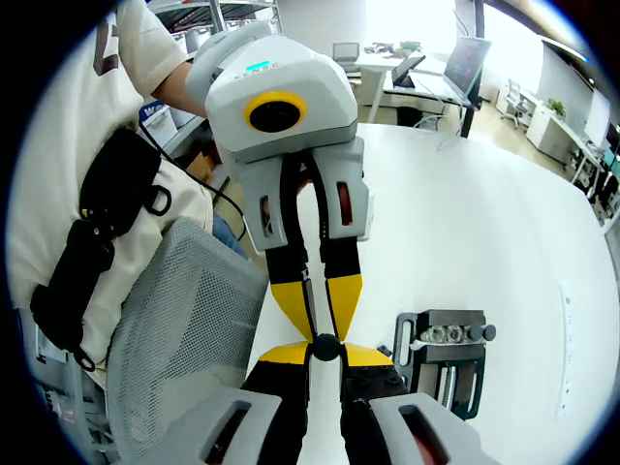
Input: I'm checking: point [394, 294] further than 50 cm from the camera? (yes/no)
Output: No
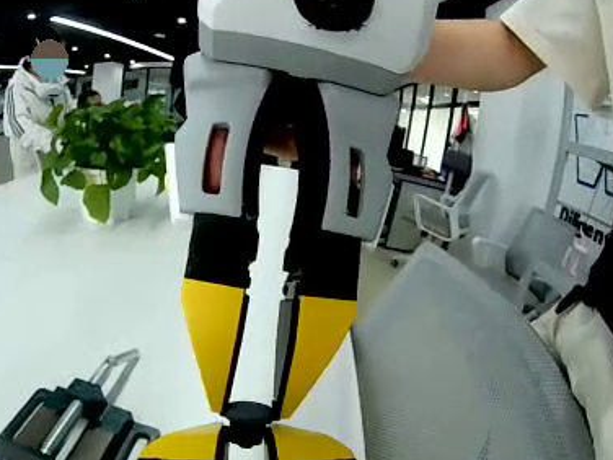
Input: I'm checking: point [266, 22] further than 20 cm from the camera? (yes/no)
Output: No
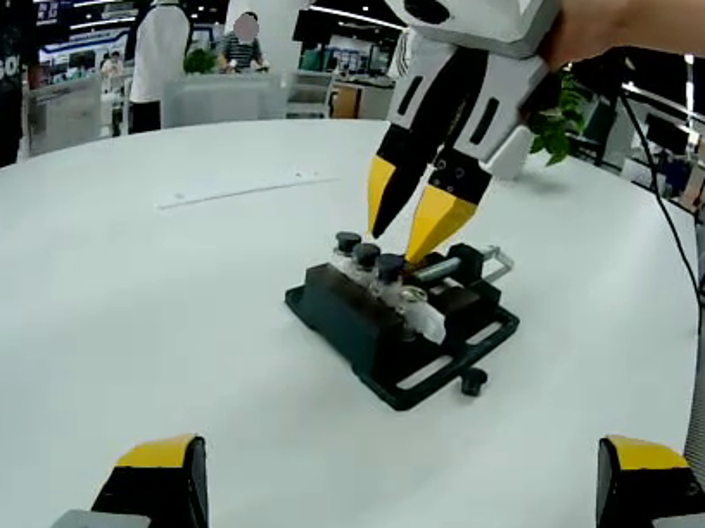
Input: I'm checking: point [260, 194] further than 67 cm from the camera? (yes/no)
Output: No
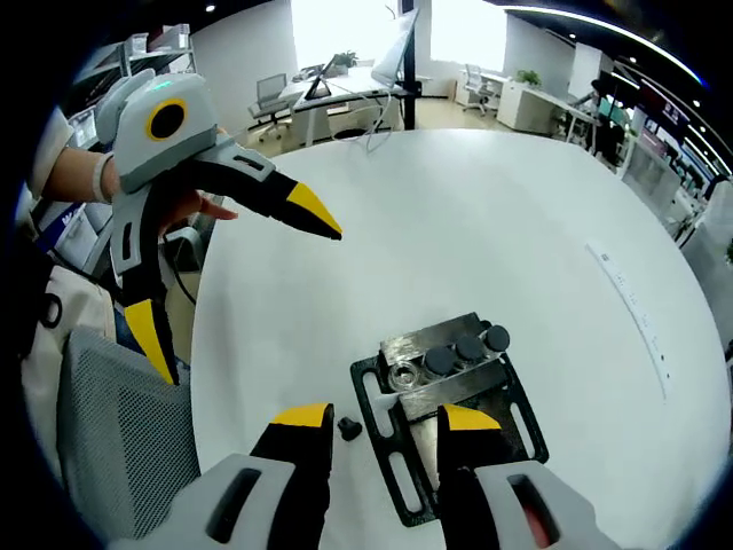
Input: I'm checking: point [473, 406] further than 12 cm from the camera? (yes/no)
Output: Yes
